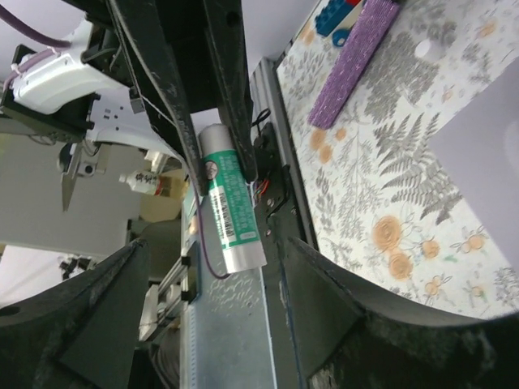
Question: Along the direction of approach, how far does the glue stick lie ahead of the tips? A rough figure will do.
Answer: 29 millimetres

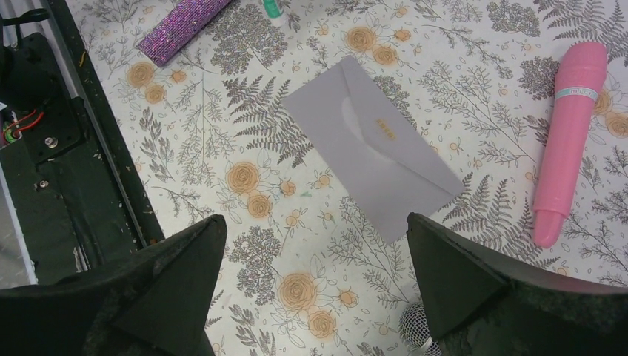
Question: Along the direction of approach, how far does the envelope @ column 400, row 182 lie ahead of the tips? A rough figure will do.
Answer: 154 millimetres

